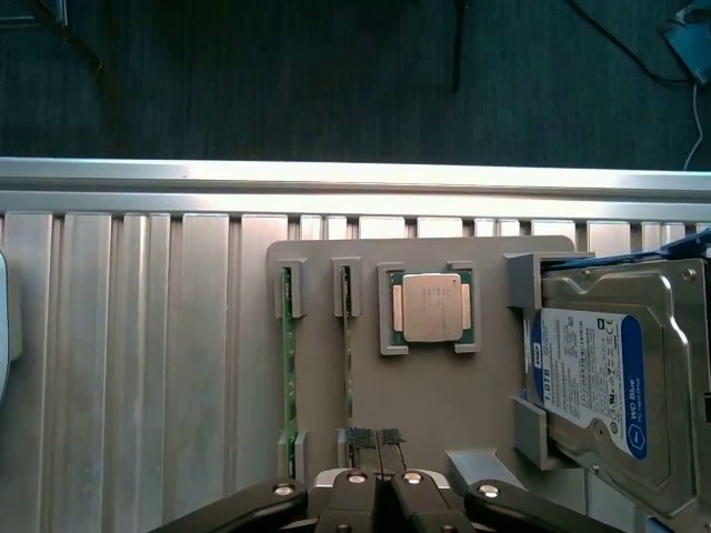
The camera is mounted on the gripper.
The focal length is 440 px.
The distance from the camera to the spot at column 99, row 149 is 43.8in.
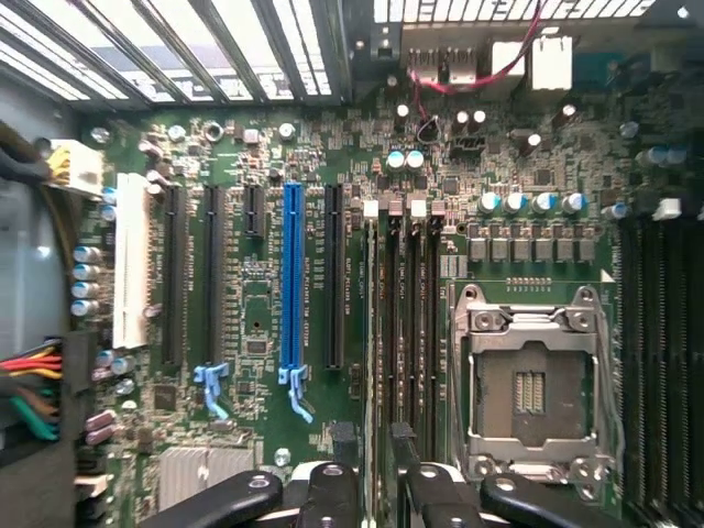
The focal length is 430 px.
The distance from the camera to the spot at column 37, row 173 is 7.3in.
